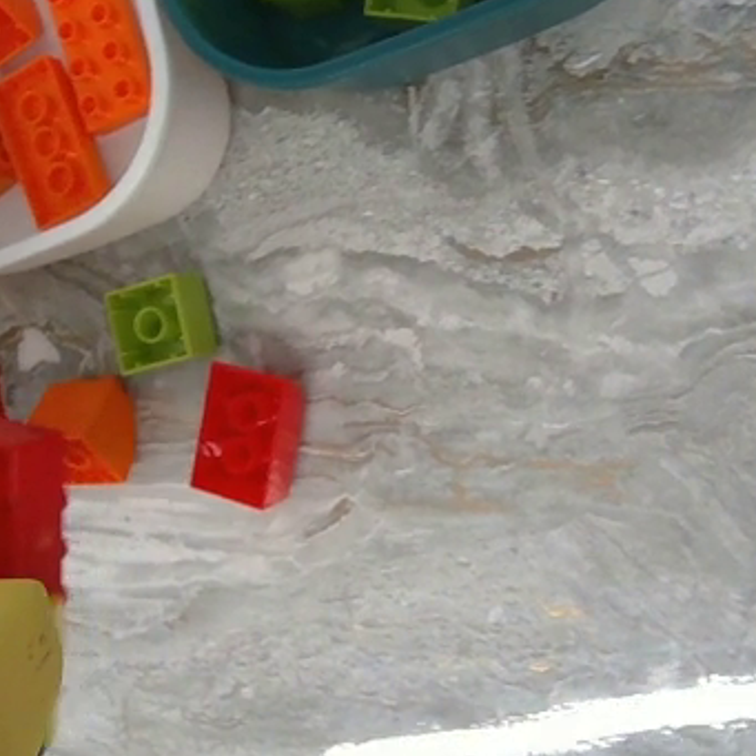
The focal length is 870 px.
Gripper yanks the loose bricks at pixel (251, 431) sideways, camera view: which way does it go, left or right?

right

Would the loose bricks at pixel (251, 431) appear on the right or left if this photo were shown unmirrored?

left

